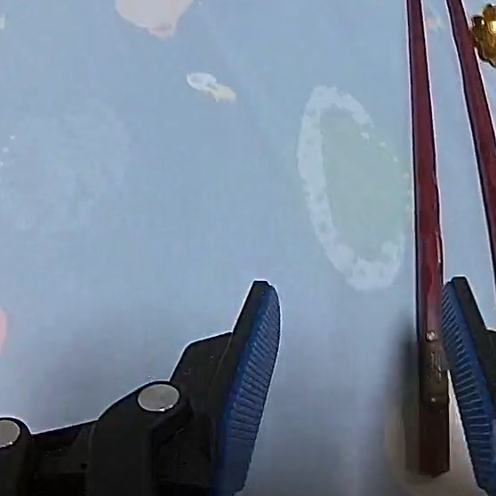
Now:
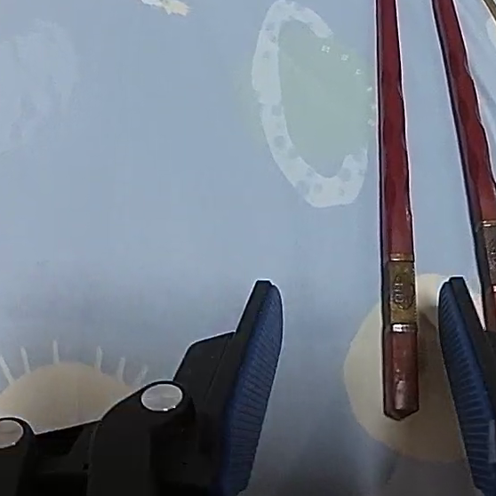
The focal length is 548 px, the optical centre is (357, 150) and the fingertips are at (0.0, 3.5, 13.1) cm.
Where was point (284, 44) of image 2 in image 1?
[326, 130]
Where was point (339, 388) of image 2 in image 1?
[378, 453]
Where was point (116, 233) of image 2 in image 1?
[174, 312]
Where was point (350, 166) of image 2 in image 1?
[389, 250]
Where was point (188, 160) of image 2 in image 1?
[240, 244]
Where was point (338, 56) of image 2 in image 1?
[376, 142]
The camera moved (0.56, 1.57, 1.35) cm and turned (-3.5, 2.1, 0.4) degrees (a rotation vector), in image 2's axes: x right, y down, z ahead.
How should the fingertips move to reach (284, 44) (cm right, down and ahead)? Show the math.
Same point in image 1: (326, 130)
Lens distortion: small
With the camera's turn undone = (326, 130) rotated by (3.5, -2.1, -0.4) degrees = (305, 97)
Shift in y = 97 − 44 = 53 px
Pixels from centre = 97 − 150 = -53 px
Depth = (focal length × move down − pixels from centre × move ahead) / shift = (548 × 1.57 − (-53) × 1.35) / 53 = (860.36 − (-71.55)) / 53 = 931.91 / 53 = 17.6 cm
Right of the camera = (x − centre x) × depth / focal length = (284 − 357) × 17.6 / 548 = -2.3 cm
Down from the camera = (y − centre y) × depth / focal length = (44 − 150) × 17.6 / 548 = -3.4 cm
From the fingertips = (right, down, depth) − fingertips = (-2.3, -3.4, 17.6) − (0.0, 3.5, 13.1) = (-2.3, -6.9, 4.5) cm
Would closing now pinch that exact spot? no
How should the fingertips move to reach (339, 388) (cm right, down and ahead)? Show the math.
Same point in image 1: (378, 453)
Lens distortion: too large to triangulate
Depth ≈ 12.0 cm
Right of the camera ≈ -0.4 cm
Down from the camera ≈ 5.6 cm
From the fingertips = (right, down, depth) − fingertips = (-0.4, 5.6, 12.0) − (0.0, 3.5, 13.1) = (-0.4, 2.1, -1.1) cm
Would closing now pinch that exact spot? maybe
